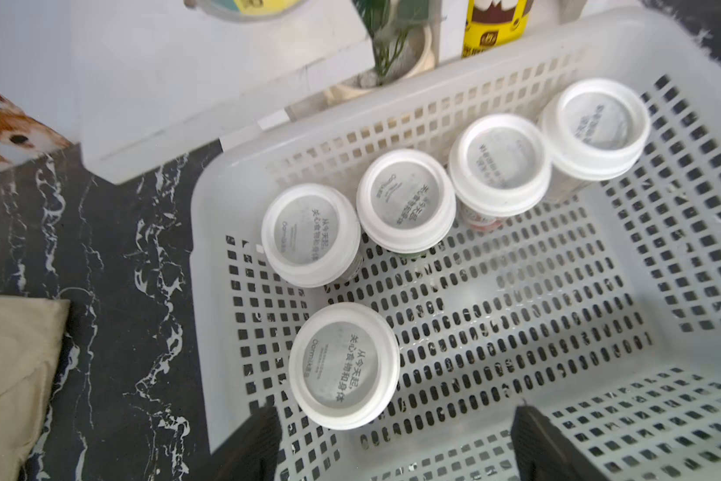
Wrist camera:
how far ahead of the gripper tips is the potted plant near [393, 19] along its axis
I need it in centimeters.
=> 20
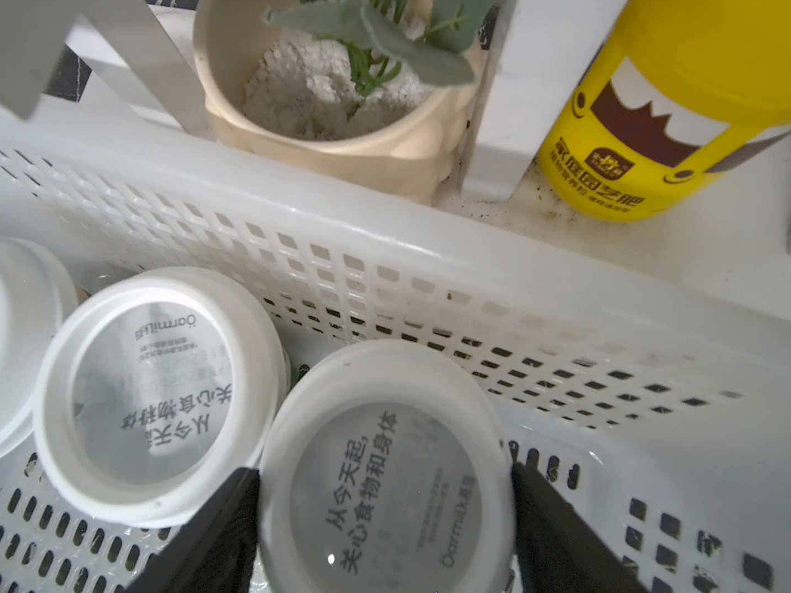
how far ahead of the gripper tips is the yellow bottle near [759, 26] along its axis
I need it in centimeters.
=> 4
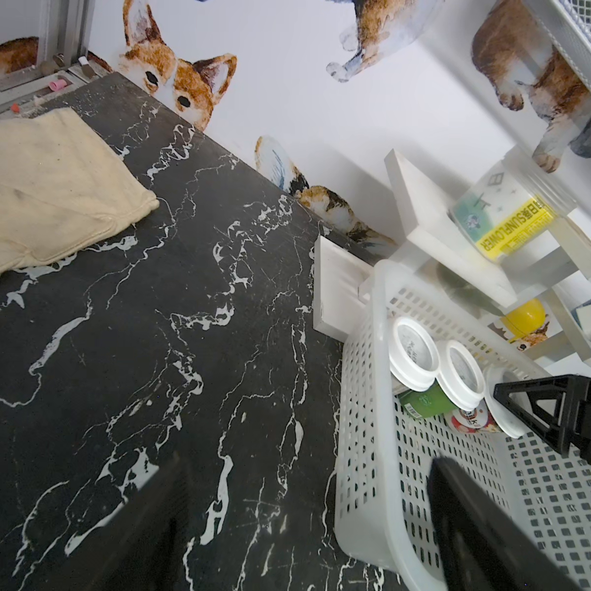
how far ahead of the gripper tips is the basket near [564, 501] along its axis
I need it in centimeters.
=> 17
